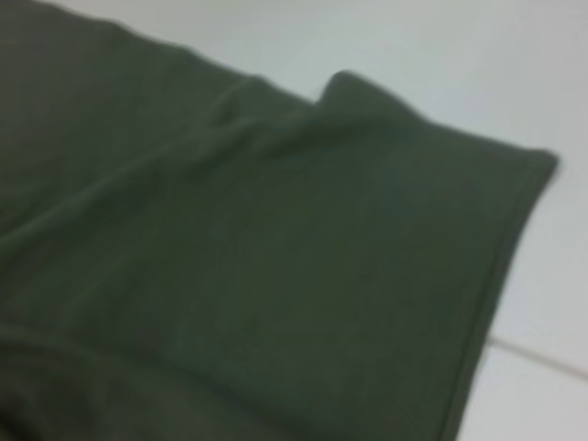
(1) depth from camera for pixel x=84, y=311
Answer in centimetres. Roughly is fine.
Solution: roughly 35 centimetres
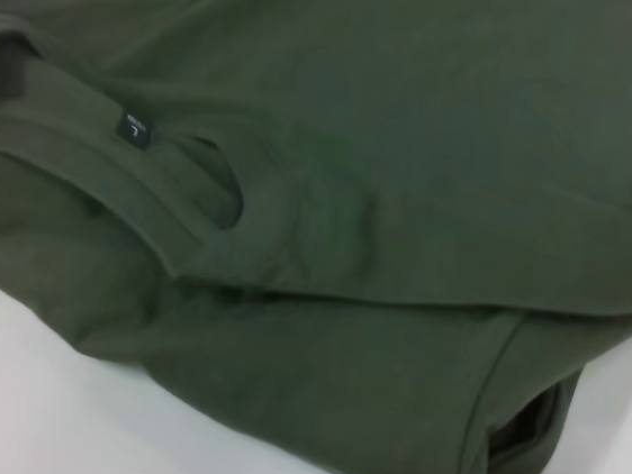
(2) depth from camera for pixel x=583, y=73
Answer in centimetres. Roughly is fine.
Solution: roughly 34 centimetres
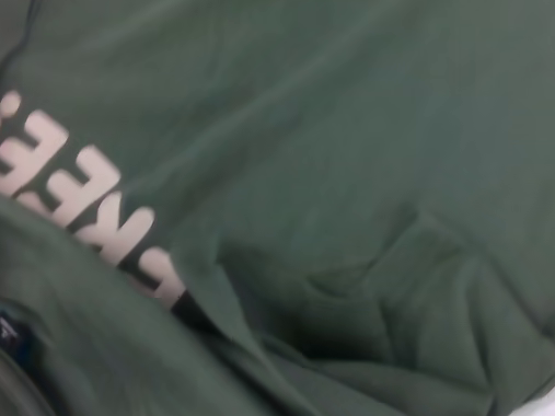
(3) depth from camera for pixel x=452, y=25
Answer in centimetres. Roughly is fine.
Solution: roughly 38 centimetres
